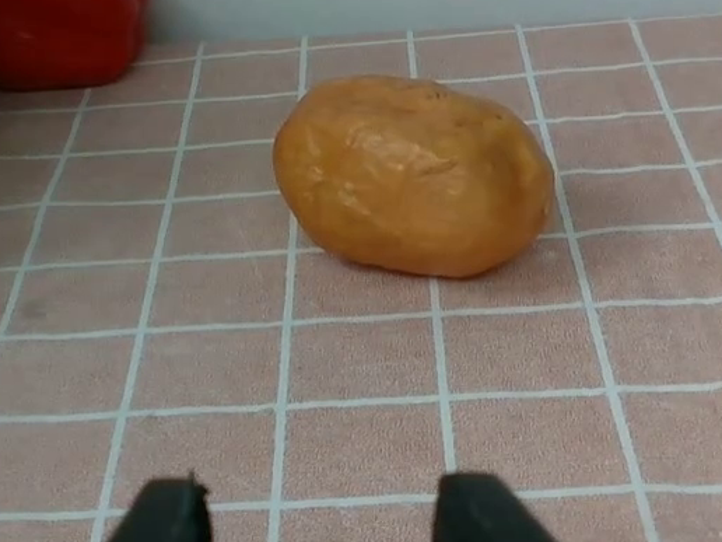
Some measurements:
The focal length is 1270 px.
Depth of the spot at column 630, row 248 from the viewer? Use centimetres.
I'd say 43.0 cm.

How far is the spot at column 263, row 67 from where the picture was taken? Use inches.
I'd estimate 22.4 in.

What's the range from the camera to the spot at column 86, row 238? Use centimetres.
It's roughly 46.4 cm from the lens.

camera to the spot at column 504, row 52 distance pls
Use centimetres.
Looks like 56.0 cm.

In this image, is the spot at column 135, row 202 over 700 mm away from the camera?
no

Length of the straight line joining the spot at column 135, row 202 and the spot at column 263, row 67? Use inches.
Roughly 4.6 in.

